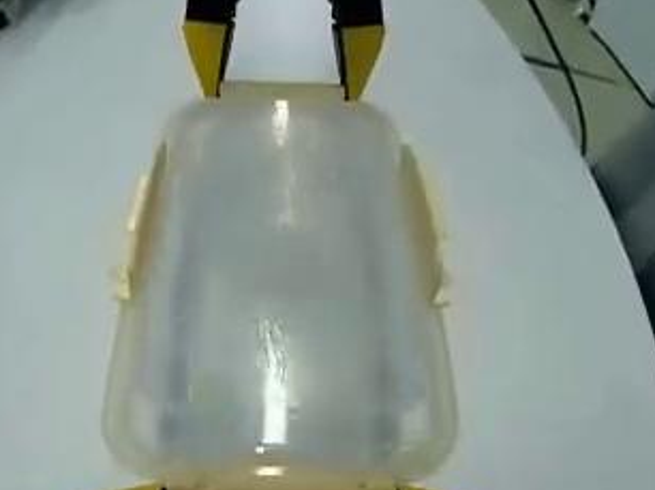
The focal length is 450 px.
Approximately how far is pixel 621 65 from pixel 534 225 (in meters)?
2.69

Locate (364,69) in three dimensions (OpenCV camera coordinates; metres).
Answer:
(0.019, -0.084, 0.206)

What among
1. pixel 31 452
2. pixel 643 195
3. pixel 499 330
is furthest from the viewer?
pixel 643 195

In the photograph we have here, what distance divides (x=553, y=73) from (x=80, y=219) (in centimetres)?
232.7

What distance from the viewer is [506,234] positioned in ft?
0.91

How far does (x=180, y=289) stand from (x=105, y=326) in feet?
0.27

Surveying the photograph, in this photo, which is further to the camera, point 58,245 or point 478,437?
point 58,245

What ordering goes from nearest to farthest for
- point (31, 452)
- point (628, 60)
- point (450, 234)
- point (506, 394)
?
point (31, 452), point (506, 394), point (450, 234), point (628, 60)

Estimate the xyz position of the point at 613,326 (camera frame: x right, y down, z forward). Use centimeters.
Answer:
(18.5, 4.7, 24.5)

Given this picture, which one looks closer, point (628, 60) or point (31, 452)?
point (31, 452)

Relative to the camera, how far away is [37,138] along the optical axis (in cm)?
29.7

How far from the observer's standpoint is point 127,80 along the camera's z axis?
1.117ft

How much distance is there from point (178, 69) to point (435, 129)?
0.21 m

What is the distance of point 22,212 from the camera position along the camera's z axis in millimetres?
255

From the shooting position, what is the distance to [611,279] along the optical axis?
0.871ft

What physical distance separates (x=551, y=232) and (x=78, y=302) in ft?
0.98

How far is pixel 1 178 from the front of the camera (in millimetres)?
271

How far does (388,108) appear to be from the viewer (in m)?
0.34

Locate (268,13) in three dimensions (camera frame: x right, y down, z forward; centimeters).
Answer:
(-5.4, -23.6, 41.6)

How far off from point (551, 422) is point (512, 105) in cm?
26.6

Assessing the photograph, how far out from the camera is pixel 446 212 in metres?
0.28

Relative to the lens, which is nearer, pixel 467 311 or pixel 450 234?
pixel 467 311

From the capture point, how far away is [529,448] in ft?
0.65
